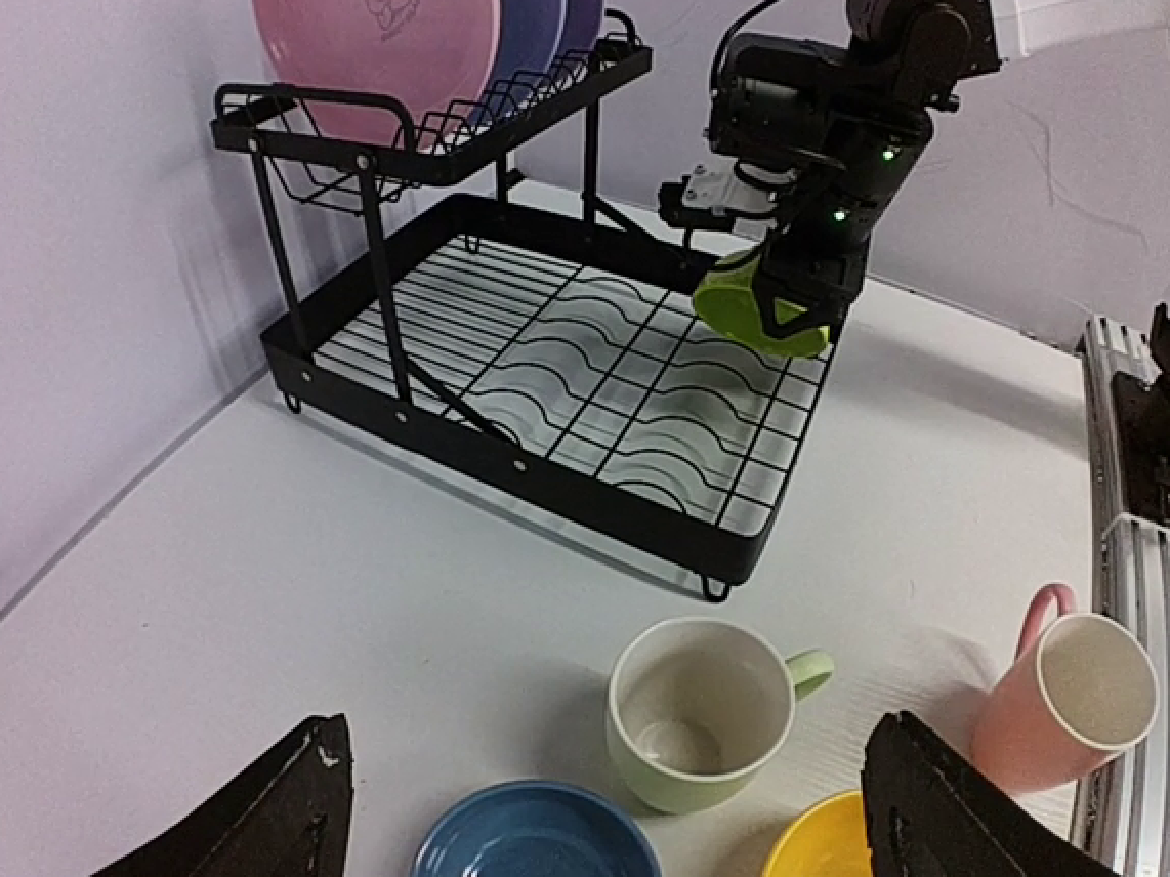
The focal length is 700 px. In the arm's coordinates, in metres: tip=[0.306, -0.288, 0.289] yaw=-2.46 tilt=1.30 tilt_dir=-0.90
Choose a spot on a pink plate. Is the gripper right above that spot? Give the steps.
Pink plate: at (367, 7)
Where the gripper would land: below the image
Gap right in the image ≈ -0.148 m
Gap up in the image ≈ 0.393 m
Image right, in the arm's axes = (cos(yaw), sin(yaw)) = (cos(-2.46), sin(-2.46)) = (-0.777, -0.630)
Image up, in the arm's axes = (-sin(yaw), cos(yaw)) = (0.630, -0.777)
Move = gap right * image right + gap up * image up = -0.148 * (-0.777, -0.630) + 0.393 * (0.630, -0.777) = (0.363, -0.212) m
Target = tip + move = (0.306, -0.288) + (0.363, -0.212) = (0.669, -0.500) m
Distance to move = sqrt(0.363^2 + (-0.212)^2) = 0.420 m
Lined up (within 0.02 m)? 0.420 >= 0.02, so no
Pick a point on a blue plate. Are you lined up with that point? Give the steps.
Blue plate: at (527, 845)
Where the gripper would land: below the image
Gap right in the image ≈ -0.033 m
Gap up in the image ≈ 0.048 m
Image right, in the arm's axes = (cos(yaw), sin(yaw)) = (cos(-2.46), sin(-2.46)) = (-0.777, -0.630)
Image up, in the arm's axes = (-sin(yaw), cos(yaw)) = (0.630, -0.777)
Move = gap right * image right + gap up * image up = -0.033 * (-0.777, -0.630) + 0.048 * (0.630, -0.777) = (0.056, -0.017) m
Target = tip + move = (0.306, -0.288) + (0.056, -0.017) = (0.362, -0.305) m
Distance to move = sqrt(0.056^2 + (-0.017)^2) = 0.059 m
Lined up (within 0.02 m)? 0.059 >= 0.02, so no
